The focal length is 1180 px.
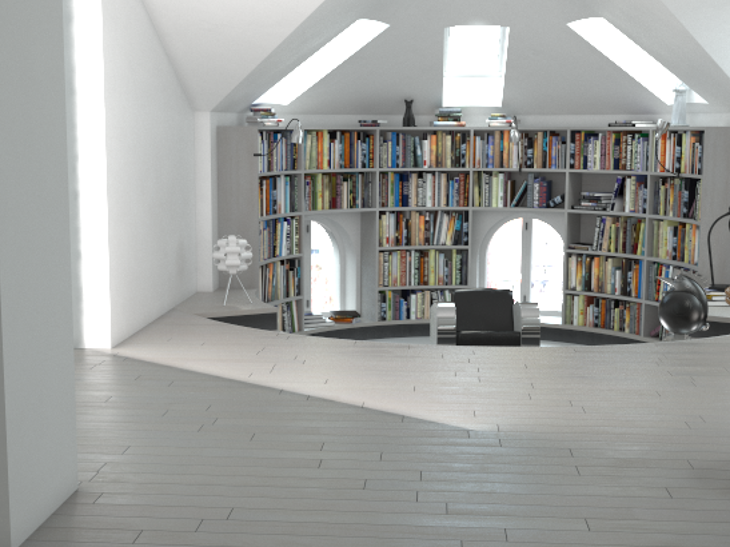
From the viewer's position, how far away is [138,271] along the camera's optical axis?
7.85 meters

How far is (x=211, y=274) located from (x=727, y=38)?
4.37m

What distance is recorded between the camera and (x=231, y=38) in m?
8.40

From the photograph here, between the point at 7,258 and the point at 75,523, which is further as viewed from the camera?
the point at 75,523

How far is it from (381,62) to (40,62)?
7.10 m

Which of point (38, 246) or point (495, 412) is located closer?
point (38, 246)

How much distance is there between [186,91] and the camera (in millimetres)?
9257

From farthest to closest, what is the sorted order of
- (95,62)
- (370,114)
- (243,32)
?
(370,114) > (243,32) > (95,62)

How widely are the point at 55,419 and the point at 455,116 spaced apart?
7.93 metres

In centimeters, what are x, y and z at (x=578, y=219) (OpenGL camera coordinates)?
(206, 52, -1152)

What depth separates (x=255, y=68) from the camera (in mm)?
8887

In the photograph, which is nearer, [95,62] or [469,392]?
[469,392]

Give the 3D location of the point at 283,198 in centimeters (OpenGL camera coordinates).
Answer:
(-73, 68, -1065)

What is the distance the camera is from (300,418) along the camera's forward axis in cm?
549

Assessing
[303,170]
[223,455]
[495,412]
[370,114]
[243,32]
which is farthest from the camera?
[370,114]

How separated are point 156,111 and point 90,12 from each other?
1.43 m

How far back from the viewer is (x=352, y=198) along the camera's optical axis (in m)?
11.4

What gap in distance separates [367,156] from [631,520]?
7645 millimetres

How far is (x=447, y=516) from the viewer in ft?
13.4

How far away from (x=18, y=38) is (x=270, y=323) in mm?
5332

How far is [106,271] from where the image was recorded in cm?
715

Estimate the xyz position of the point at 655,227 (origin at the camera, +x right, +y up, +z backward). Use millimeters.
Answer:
(2588, 407, -10635)

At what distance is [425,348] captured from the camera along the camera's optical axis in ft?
23.8
